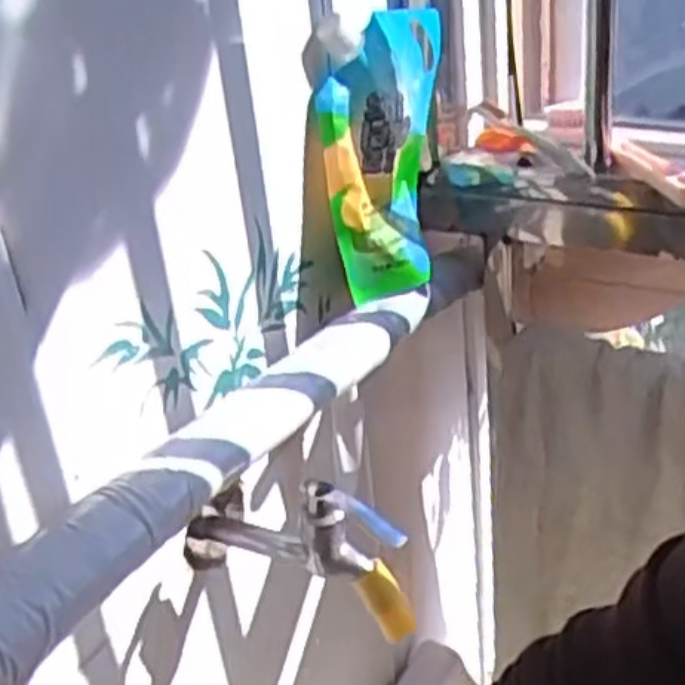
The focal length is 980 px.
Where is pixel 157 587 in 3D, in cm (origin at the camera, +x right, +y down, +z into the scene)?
(-11.2, 14.9, 61.2)

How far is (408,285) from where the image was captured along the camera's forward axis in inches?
28.54

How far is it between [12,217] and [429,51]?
0.378 m

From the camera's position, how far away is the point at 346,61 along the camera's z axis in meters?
0.639

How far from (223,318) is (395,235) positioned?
0.538 feet

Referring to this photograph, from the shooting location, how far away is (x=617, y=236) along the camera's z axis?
2.523 ft

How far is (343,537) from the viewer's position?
1.983 ft

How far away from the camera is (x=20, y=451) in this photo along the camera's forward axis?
0.486m

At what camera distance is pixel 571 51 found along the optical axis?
131.5cm

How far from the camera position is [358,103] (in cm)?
66.7

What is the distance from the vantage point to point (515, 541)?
2.917 ft

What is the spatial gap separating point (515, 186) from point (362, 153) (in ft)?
0.554

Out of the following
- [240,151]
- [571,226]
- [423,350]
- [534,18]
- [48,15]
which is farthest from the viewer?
[534,18]

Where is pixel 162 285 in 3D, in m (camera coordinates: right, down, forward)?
(-0.101, -0.032, 0.559)

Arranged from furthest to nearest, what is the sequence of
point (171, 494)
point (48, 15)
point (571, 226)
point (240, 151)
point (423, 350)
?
point (423, 350), point (571, 226), point (240, 151), point (171, 494), point (48, 15)

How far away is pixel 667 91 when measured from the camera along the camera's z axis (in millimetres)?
897

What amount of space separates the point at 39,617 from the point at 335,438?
0.333m

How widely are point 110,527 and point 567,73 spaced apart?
1018 mm

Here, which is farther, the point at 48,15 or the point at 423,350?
the point at 423,350

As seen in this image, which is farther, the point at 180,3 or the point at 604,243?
the point at 604,243

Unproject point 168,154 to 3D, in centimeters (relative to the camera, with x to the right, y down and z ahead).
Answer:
(-9.4, -10.2, 53.6)

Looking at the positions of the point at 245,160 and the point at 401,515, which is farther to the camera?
the point at 401,515

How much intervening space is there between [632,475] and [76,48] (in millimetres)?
629
